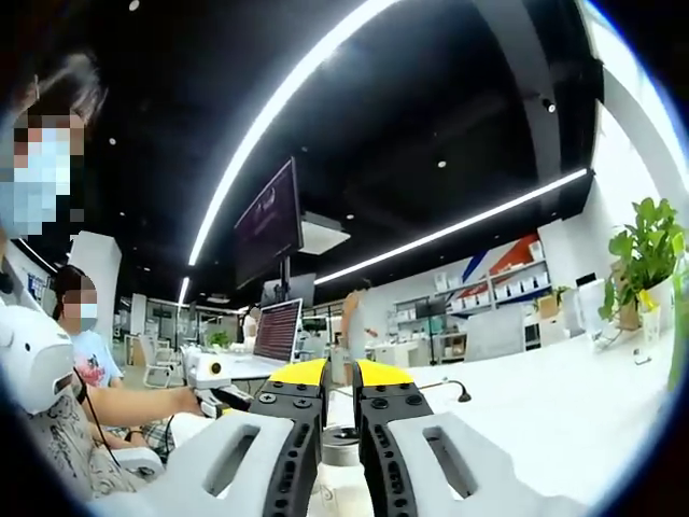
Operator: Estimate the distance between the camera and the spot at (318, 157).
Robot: about 2.57 meters
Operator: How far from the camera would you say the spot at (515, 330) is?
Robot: about 1.06 meters
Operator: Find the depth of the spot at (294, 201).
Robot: about 0.71 meters
